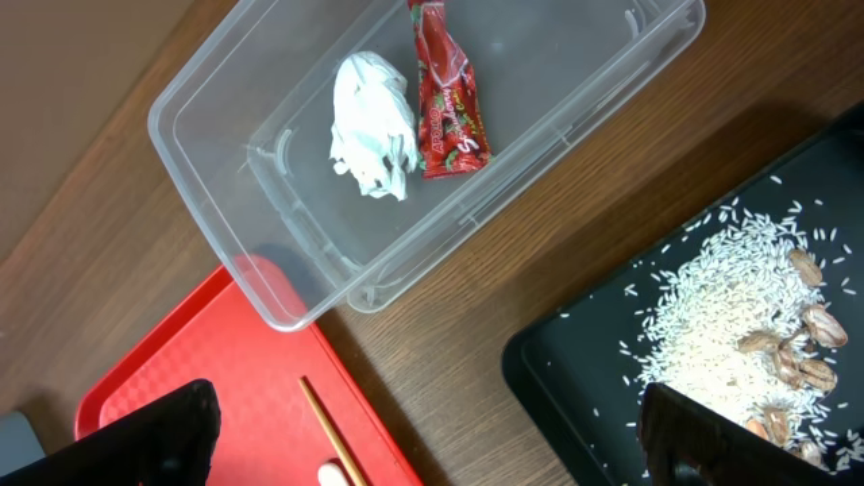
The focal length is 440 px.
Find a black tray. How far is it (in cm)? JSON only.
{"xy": [564, 363], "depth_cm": 30.5}
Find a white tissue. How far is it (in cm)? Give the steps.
Pixel: (373, 120)
Endpoints: (374, 53), (374, 196)
Apparent span = 196 - 53 = 143 px
Actual span ≈ 10.3 cm
Depth = focal length · actual span / apparent span = 440 · 10.3 / 143 = 31.7 cm
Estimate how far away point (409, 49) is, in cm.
34.0
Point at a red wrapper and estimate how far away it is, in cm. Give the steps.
Pixel: (454, 146)
Endpoints: (420, 89), (474, 80)
Apparent span = √((474 - 420)² + (89 - 80)²) = 55 px
Actual span ≈ 4.0 cm
Depth = focal length · actual span / apparent span = 440 · 4.0 / 55 = 32.0 cm
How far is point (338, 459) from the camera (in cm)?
35.6
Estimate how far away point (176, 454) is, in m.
0.08
